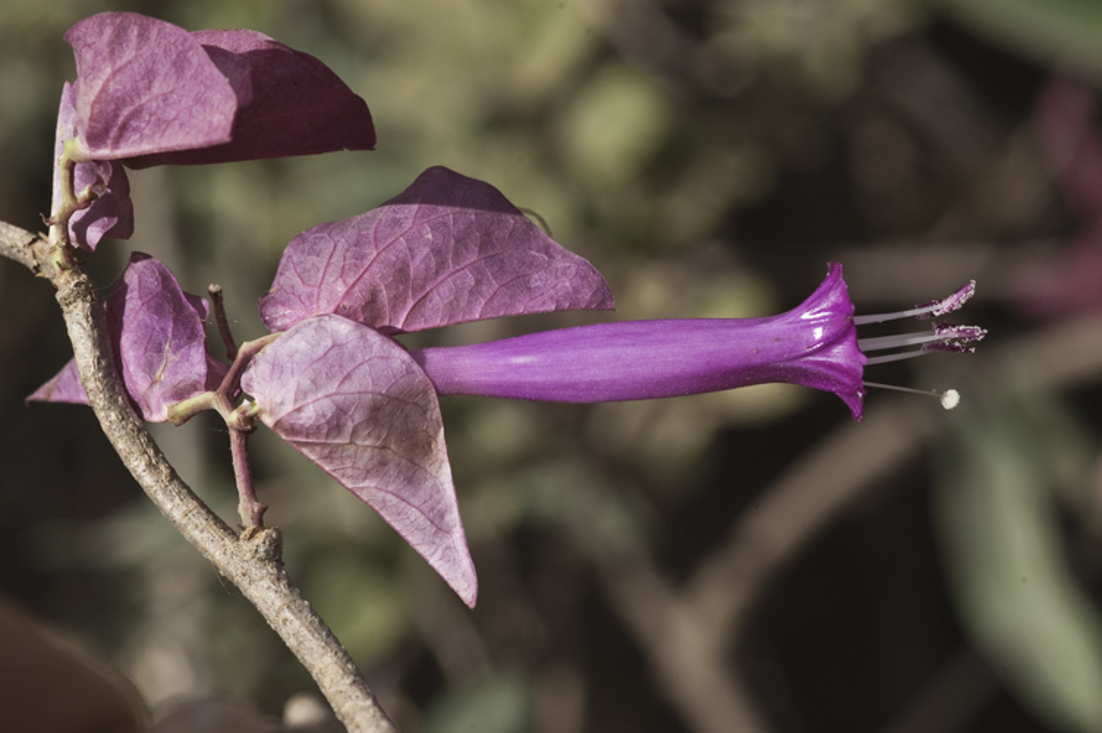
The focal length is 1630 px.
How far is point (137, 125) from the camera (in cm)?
11.8
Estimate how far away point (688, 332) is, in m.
0.13
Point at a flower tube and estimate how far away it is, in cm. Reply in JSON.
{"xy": [688, 352], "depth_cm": 12.5}
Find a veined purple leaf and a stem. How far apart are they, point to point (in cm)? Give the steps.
Veined purple leaf: pixel (431, 264), depth ~ 12.6 cm
Stem: pixel (245, 481), depth ~ 11.9 cm
Difference across the image ~ 2.1 cm
Depth difference = 12.6 - 11.9 = 0.7 cm
Straight-line distance = sqrt(difference across the image**2 + depth difference**2) = sqrt(2.1**2 + 0.7**2) = 2.2 cm
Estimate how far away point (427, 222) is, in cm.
12.5
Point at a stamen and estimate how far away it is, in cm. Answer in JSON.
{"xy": [928, 340], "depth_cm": 14.1}
